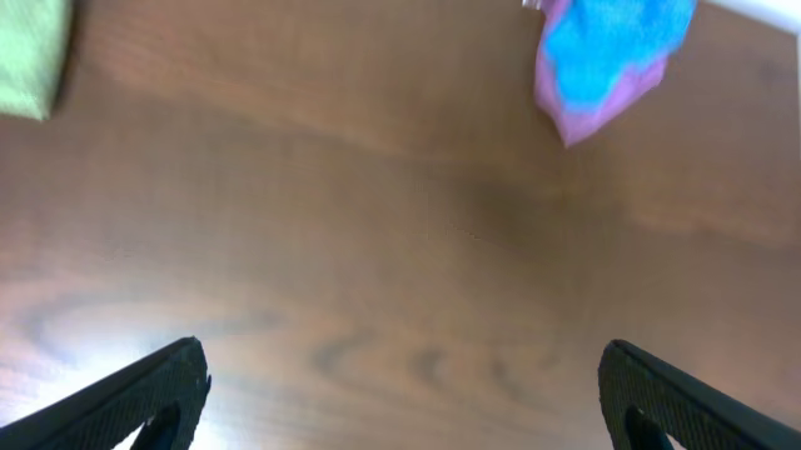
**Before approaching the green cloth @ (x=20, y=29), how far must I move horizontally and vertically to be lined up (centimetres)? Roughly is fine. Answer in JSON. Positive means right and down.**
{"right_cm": -32, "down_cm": -8}

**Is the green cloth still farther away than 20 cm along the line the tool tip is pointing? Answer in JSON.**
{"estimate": true}

